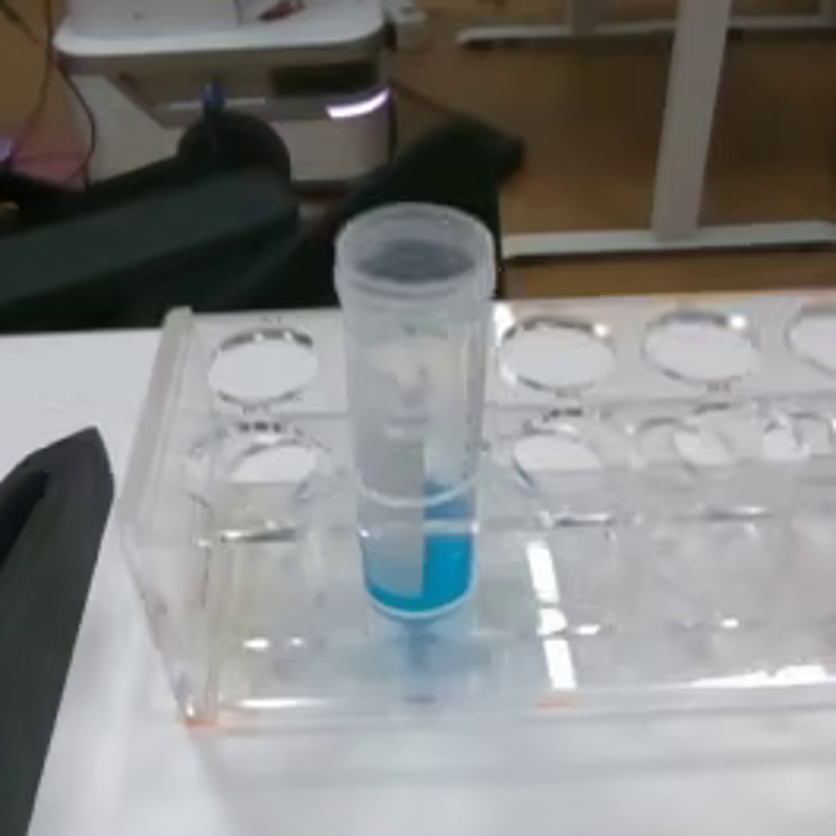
| estimated width of the emptied test tube at x=418, y=253 | 0.03 metres |
